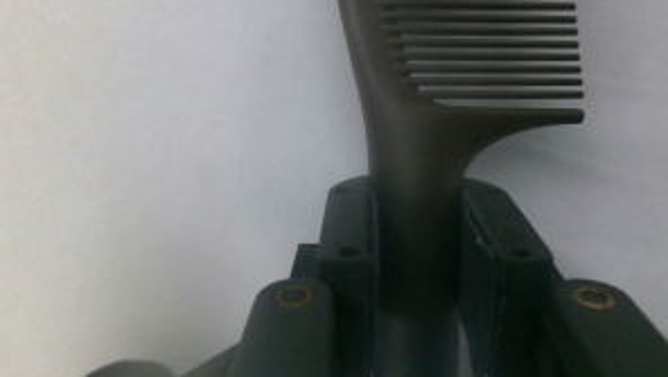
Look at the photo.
What's the camera depth reading for the comb at (423, 143)? A rough figure will do. Reply in plain English. -> Somewhere near 8 cm.
Depth of point (614, 53) from the viewer? A rough figure will do. Reply in plain English. -> That's 12 cm.
Is point (612, 59) more than 30 cm from where the picture was taken? -> Nope
If I'm looking through this camera, how far away is point (348, 95)? A rough figure will do. Reply in plain English. -> About 14 cm.
Estimate the true distance between the comb at (423, 143) and point (459, 95). A rough figure will do. Reply in plain English. -> Roughly 1 cm in a straight line.
Where along the depth axis is point (452, 222), counting from the camera? A rough figure will do. Reply in plain English. -> Approximately 8 cm.
what is distance of point (459, 95) to the camera
A rough figure will do. Reply in plain English. -> Its depth is about 8 cm.
From where this photo was taken, how far away is point (299, 335)? A rough figure will do. Reply in plain English. -> Roughly 6 cm from the viewpoint.
